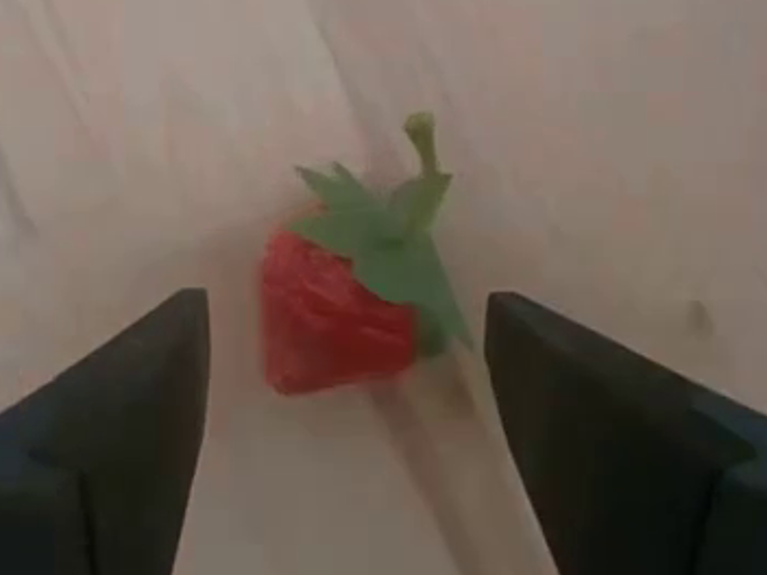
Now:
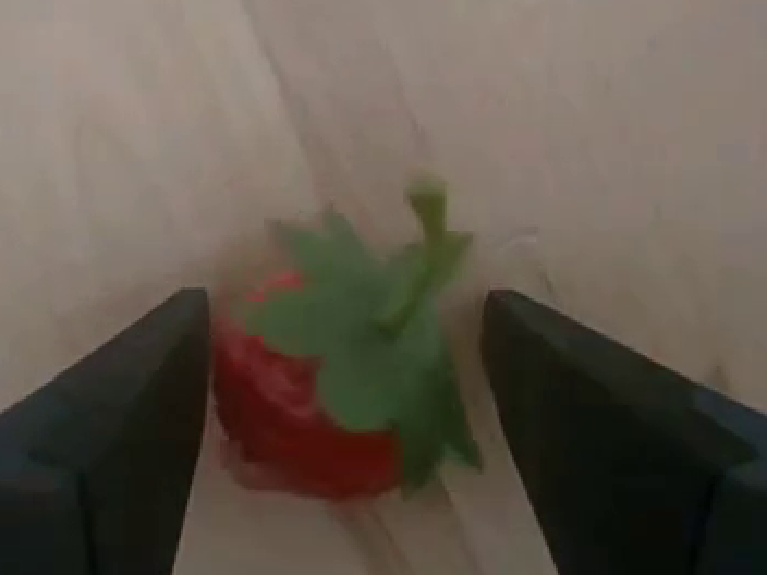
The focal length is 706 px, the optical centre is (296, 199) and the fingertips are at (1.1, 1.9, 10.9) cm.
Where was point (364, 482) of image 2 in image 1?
[386, 365]
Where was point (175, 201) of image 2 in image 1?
[250, 167]
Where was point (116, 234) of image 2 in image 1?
[201, 193]
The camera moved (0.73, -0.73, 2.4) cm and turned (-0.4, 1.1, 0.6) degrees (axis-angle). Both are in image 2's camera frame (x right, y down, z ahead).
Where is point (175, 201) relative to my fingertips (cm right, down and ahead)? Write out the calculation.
Same point in image 1: (250, 167)
Lens distortion: small
With the camera's turn undone = (250, 167) rotated by (0.4, -1.1, -0.6) degrees = (236, 163)
Parallax in x = 236 − 175 = 61 px
Pixels from centre = 236 − 296 = -60 px
Depth = (focal length × move right − pixels from centre × move ahead) ÷ parallax = (706 × 0.73 − (-60) × 2.4) ÷ 61 = (515.38 − (-144)) ÷ 61 = 659.38 ÷ 61 = 10.8 cm
Right of the camera = (x − centre x) × depth ÷ focal length = (175 − 296) × 10.8 ÷ 706 = -1.9 cm
Down from the camera = (y − centre y) × depth ÷ focal length = (201 − 199) × 10.8 ÷ 706 = 0.0 cm
Offset = (right, down, depth) − fingertips = (-1.9, 0.0, 10.8) − (1.1, 1.9, 10.9) = (-3.0, -1.9, -0.1) cm
Between the fingers? maybe
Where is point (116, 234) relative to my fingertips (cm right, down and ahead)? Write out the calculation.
Same point in image 1: (201, 193)
Lens distortion: small
With the camera's turn undone = (201, 193) rotated by (0.4, -1.1, -0.6) degrees = (187, 189)
Parallax in x = 187 − 116 = 71 px
Pixels from centre = 187 − 296 = -109 px
Depth = (focal length × move right − pixels from centre × move ahead) ÷ parallax = (706 × 0.73 − (-109) × 2.4) ÷ 71 = (515.38 − (-261.6)) ÷ 71 = 776.98 ÷ 71 = 10.9 cm
Right of the camera = (x − centre x) × depth ÷ focal length = (116 − 296) × 10.9 ÷ 706 = -2.8 cm
Down from the camera = (y − centre y) × depth ÷ focal length = (234 − 199) × 10.9 ÷ 706 = 0.5 cm
Offset = (right, down, depth) − fingertips = (-2.8, 0.5, 10.9) − (1.1, 1.9, 10.9) = (-3.9, -1.4, 0.0) cm
Between the fingers? maybe
